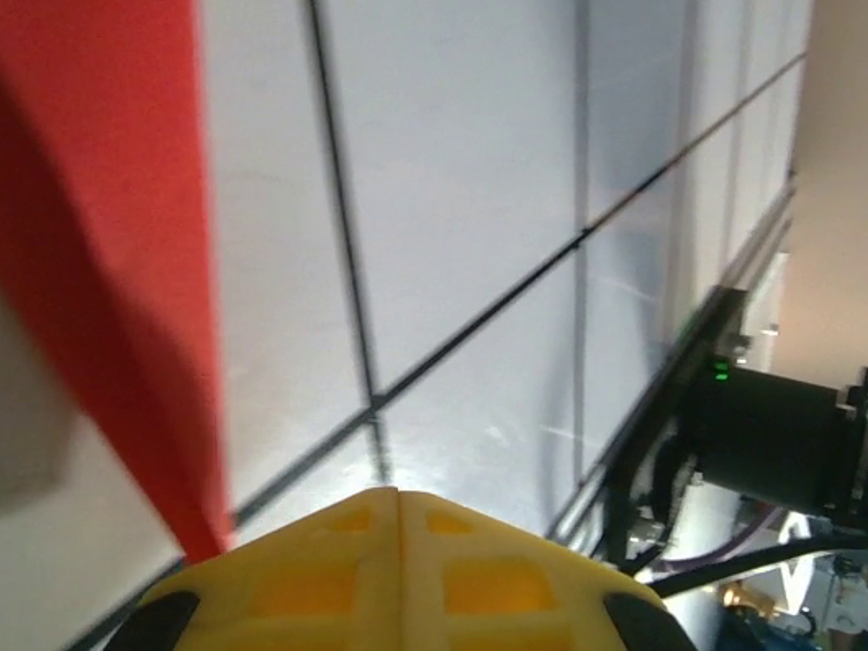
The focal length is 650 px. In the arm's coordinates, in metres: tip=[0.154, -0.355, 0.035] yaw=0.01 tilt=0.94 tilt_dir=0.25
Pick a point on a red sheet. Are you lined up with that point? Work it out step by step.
Red sheet: at (30, 71)
Going straight down, the gripper lands at: (268, 466)
Offset right in the image ≈ -0.031 m
Offset up in the image ≈ 0.062 m
Image right, in the arm's axes = (cos(yaw), sin(yaw)) = (cos(0.01), sin(0.01)) = (1.000, 0.010)
Image up, in the arm's axes = (-sin(yaw), cos(yaw)) = (-0.010, 1.000)
Move = offset right × image right + offset up × image up = -0.031 × (1.000, 0.010) + 0.062 × (-0.010, 1.000) = (-0.032, 0.062) m
Target = tip + move = (0.154, -0.355) + (-0.032, 0.062) = (0.122, -0.293) m
Distance to move = √((-0.032)² + 0.062²) = 0.070 m
Lined up (within 0.02 m)? 0.070 ≥ 0.02, so no
